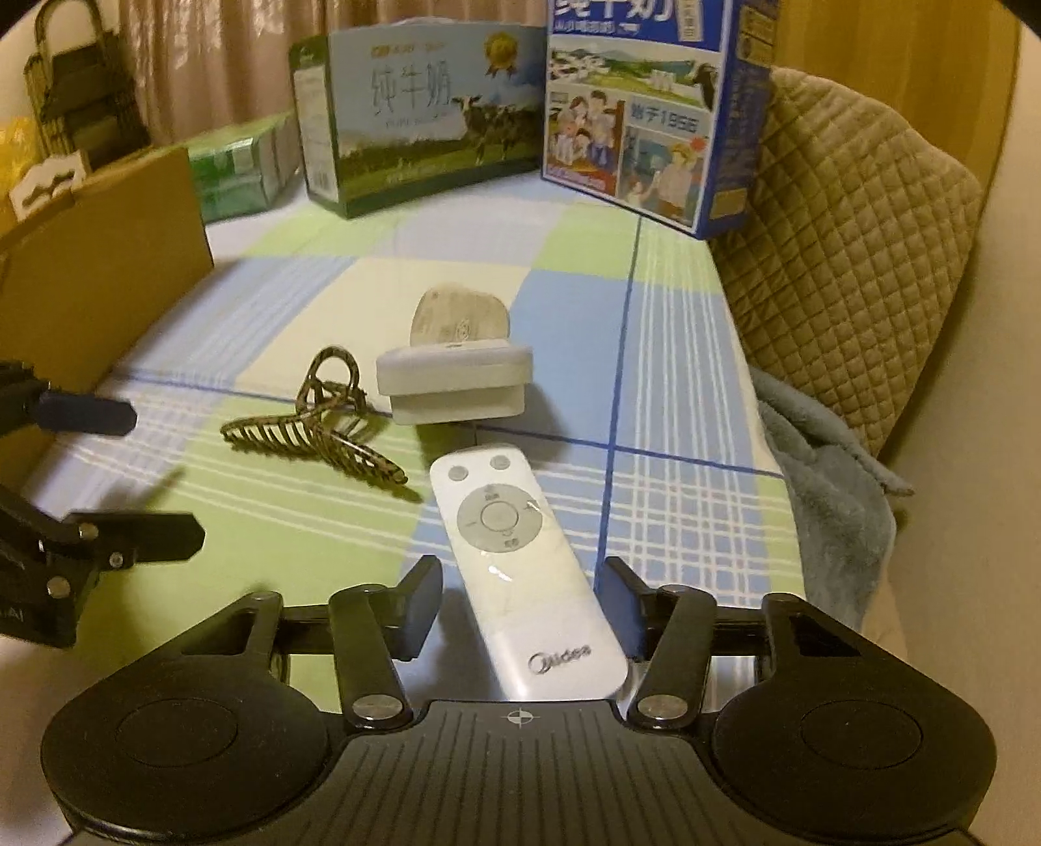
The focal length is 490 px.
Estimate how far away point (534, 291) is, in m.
0.330
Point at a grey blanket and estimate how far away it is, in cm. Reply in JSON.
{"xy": [837, 486], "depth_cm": 49.8}
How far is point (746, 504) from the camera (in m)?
0.206
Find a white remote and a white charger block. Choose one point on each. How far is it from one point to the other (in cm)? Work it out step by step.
White remote: pixel (547, 636), depth ≈ 15.0 cm
White charger block: pixel (460, 380), depth ≈ 18.6 cm
Gap in the image plane ≈ 9.3 cm
Depth gap = 18.6 - 15.0 = 3.6 cm
Straight-line distance = √(gap in the image plane² + depth gap²) = √(9.3² + 3.6²) = 10.0 cm
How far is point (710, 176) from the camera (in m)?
0.365
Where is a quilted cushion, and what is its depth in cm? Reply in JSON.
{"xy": [844, 269], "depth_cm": 47.6}
